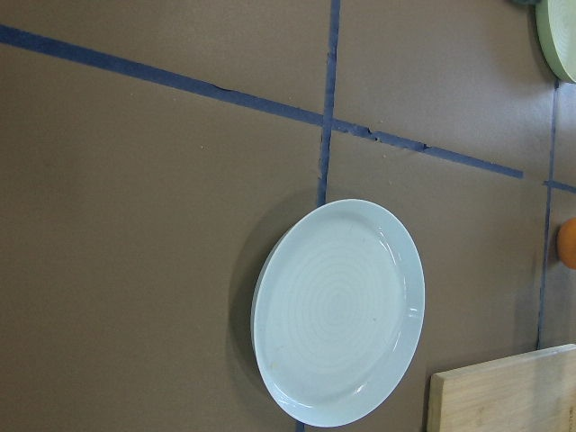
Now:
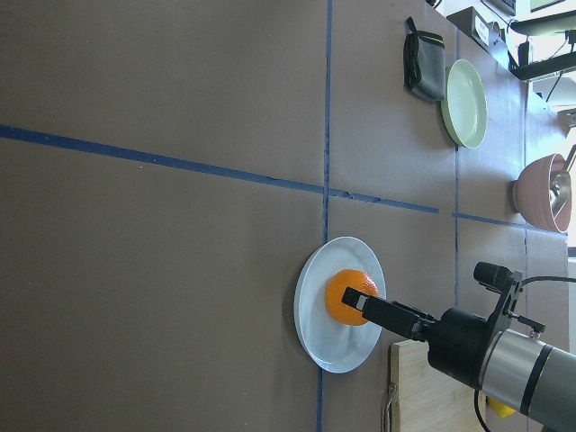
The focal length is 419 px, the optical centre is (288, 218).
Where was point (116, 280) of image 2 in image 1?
out of view
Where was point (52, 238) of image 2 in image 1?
out of view
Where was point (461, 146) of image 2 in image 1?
[565, 81]
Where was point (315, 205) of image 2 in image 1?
[306, 143]
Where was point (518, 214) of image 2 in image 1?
out of view
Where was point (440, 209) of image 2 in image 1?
[525, 172]
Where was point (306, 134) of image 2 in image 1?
[293, 21]
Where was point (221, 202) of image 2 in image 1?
[104, 117]
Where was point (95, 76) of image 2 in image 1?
out of view
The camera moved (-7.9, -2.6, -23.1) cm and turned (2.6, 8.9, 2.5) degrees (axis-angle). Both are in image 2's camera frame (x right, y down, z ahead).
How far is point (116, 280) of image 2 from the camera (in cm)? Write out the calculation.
Match in image 1: out of view, so can't triangulate
Depth by eye ≈ 38.6 cm
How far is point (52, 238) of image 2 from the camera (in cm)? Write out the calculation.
Match in image 1: out of view, so can't triangulate
Depth by eye ≈ 35.2 cm
